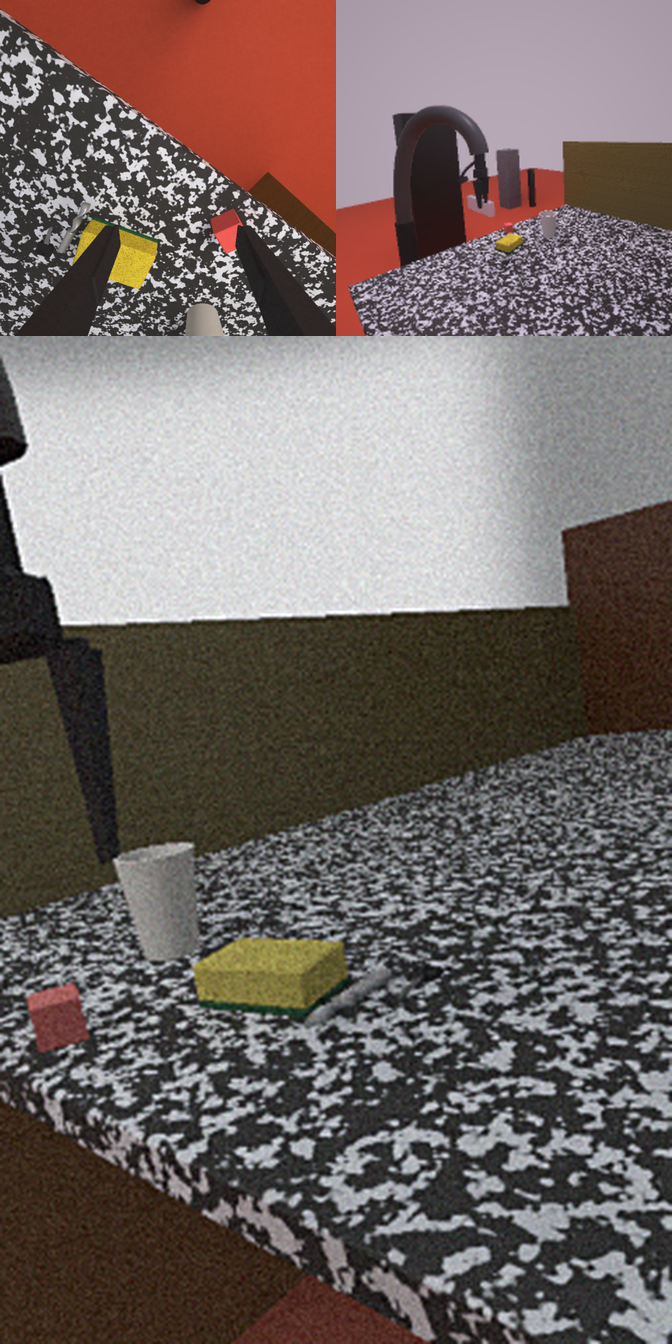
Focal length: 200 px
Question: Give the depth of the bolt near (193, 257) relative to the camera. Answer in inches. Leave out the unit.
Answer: 11.4

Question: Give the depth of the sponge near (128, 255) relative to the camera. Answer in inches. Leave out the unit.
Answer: 10.2

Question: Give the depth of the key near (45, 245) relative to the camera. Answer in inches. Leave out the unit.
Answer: 11.8

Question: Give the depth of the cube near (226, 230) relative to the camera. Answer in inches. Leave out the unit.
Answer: 9.4

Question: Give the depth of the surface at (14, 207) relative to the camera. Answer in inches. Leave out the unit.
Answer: 11.2

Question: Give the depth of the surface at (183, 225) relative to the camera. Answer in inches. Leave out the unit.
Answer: 11.0

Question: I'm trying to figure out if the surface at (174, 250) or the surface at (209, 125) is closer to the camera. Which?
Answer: surface at (174, 250)

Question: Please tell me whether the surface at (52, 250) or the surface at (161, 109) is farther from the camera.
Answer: surface at (161, 109)

